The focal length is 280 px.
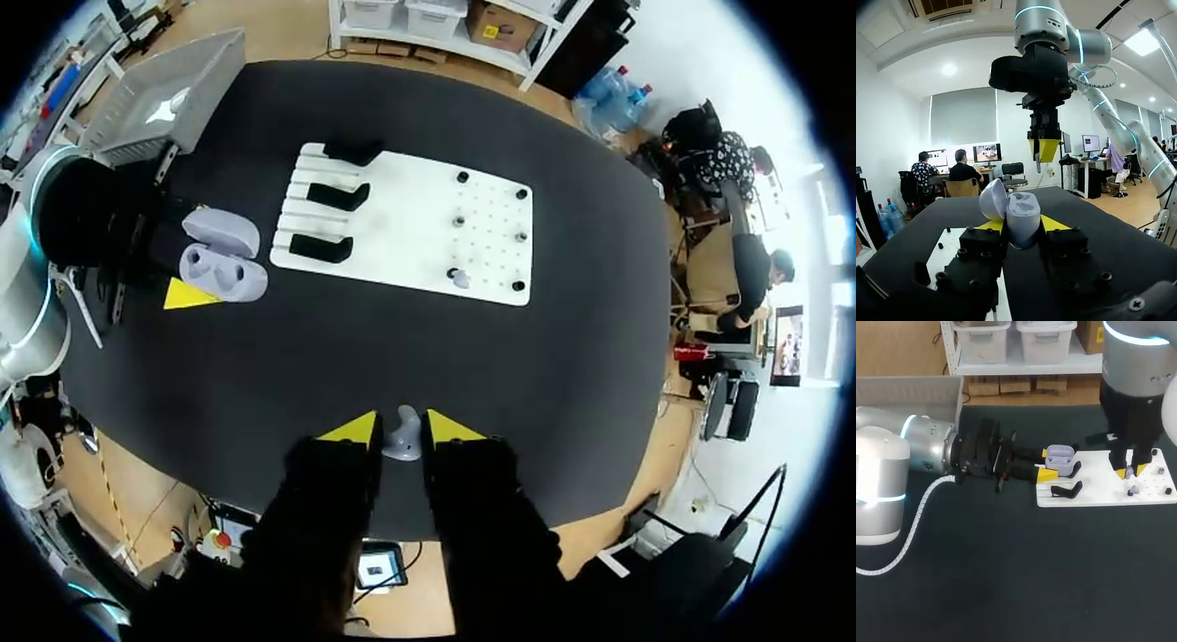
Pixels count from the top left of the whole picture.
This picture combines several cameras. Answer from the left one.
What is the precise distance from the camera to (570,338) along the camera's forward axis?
0.328 meters

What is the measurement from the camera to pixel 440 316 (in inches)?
12.01

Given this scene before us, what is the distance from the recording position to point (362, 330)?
0.293m

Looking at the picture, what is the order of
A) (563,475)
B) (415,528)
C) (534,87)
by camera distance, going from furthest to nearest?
(534,87)
(563,475)
(415,528)

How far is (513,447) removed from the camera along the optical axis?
1.021ft

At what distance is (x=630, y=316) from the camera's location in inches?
13.75

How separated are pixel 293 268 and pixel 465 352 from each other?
8.15 inches

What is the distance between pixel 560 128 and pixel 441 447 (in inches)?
19.49

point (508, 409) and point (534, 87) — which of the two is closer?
point (508, 409)

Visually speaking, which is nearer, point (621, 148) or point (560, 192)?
point (560, 192)

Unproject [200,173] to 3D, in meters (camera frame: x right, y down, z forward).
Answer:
(-0.287, -0.189, 0.269)

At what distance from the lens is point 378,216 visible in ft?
0.965

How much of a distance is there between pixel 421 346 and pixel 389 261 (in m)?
0.096

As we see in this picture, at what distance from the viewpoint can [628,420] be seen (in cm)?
34.4

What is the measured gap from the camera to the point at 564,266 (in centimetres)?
33.1

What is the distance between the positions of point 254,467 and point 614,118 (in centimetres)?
206.7

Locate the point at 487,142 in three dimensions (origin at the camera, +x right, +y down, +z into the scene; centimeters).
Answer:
(10.3, -23.1, 32.5)
